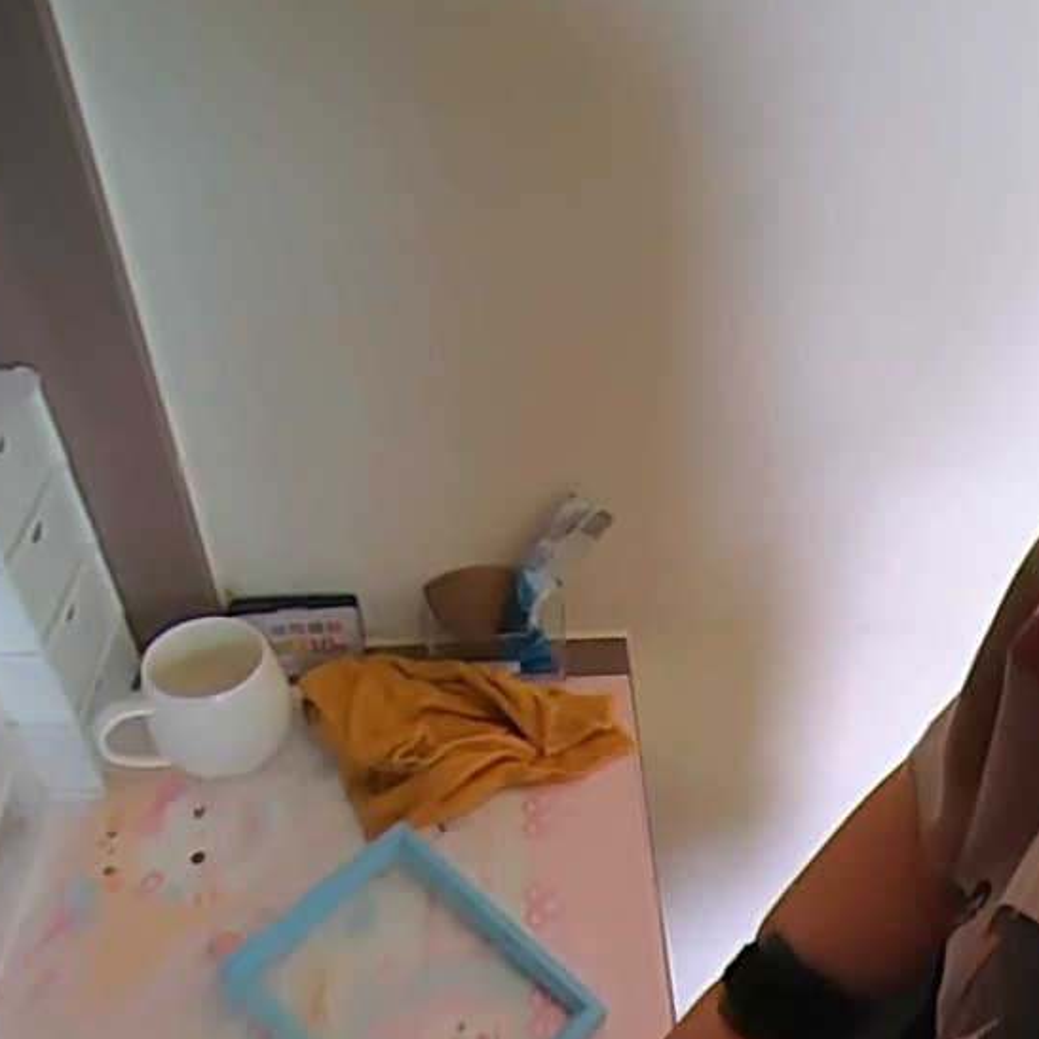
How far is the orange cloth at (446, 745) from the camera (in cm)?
79.0
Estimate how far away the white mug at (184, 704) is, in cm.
74.9
